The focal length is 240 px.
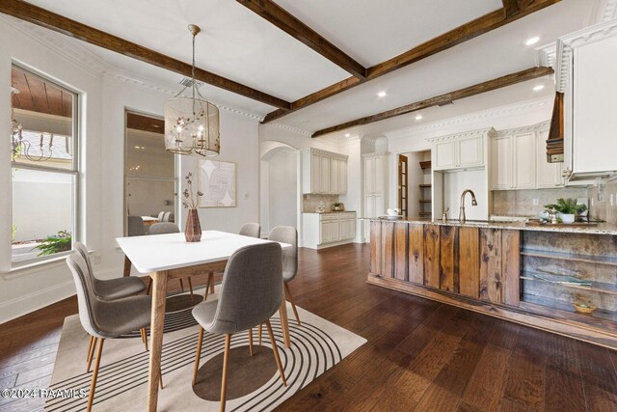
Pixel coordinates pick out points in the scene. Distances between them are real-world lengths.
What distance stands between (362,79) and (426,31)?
0.98m

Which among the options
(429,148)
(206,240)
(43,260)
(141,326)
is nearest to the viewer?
(141,326)

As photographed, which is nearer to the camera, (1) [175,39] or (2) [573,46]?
(2) [573,46]

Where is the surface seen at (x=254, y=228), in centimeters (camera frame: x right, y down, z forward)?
(-67, 27, 294)

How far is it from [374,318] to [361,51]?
322 cm

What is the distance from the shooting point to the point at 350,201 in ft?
23.6

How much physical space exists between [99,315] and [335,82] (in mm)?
4023

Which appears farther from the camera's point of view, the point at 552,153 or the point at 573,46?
the point at 552,153

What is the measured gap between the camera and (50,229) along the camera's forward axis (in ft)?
9.68

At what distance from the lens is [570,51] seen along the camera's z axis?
6.84 ft

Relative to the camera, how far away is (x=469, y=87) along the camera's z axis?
397cm

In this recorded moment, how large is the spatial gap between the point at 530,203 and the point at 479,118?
2.01m

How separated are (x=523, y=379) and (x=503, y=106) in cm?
517

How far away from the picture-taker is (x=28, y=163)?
268 centimetres

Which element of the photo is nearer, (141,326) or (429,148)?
(141,326)

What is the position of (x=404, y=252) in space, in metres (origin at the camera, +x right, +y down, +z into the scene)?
(1.28, 0.62, 3.17)

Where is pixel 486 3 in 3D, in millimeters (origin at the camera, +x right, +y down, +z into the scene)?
(1724, -1962, 2311)

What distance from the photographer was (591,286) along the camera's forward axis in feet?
6.68

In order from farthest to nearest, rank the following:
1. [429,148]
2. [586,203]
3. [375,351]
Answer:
[429,148], [586,203], [375,351]

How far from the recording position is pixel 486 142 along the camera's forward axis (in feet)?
15.1

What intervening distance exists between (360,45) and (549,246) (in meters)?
3.03

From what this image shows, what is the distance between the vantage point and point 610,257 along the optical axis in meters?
2.06

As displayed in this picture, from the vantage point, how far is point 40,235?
283 cm
